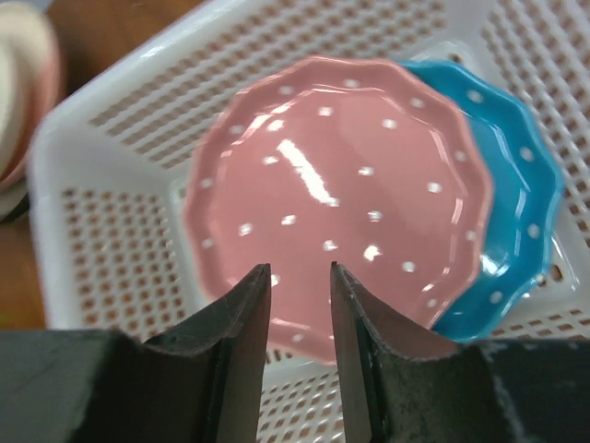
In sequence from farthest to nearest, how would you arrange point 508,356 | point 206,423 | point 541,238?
point 541,238
point 206,423
point 508,356

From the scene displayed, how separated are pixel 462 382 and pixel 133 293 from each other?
0.911 feet

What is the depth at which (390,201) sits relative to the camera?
227 mm

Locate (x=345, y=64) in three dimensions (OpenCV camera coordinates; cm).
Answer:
(2.8, -10.6, 23.4)

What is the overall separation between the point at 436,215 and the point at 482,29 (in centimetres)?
13.1

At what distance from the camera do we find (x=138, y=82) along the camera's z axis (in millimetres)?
240

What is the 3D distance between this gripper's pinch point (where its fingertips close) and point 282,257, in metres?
0.097

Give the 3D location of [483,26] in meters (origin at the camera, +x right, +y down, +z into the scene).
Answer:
(0.119, -0.132, 0.235)

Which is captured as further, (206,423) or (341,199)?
(341,199)

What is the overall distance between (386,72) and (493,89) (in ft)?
0.212

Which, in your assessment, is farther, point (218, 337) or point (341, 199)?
point (341, 199)

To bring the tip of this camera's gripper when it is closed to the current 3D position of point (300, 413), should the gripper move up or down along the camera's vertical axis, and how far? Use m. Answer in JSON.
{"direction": "down", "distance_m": 0.093}

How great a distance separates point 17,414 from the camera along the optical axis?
0.030 meters

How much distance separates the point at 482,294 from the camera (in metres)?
0.220

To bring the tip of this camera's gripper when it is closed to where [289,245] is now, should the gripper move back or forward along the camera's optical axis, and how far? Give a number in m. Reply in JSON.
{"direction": "forward", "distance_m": 0.095}

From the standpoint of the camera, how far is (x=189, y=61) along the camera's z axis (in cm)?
23.4

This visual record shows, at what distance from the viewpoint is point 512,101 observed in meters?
0.210

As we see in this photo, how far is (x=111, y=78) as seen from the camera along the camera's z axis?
9.40 inches

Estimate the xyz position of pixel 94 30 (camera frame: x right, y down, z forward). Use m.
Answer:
(-0.236, -0.222, 0.406)

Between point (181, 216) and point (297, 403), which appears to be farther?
point (181, 216)

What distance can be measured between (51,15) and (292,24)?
15.32 inches

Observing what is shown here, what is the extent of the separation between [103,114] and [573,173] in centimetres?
30.4

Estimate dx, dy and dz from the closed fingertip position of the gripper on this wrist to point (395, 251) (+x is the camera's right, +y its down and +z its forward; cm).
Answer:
(5.9, -0.3, 7.4)

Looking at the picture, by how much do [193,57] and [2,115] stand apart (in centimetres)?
21.4

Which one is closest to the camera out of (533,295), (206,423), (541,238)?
(206,423)

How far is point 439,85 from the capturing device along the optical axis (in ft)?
0.764

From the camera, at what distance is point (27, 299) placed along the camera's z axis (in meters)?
0.402
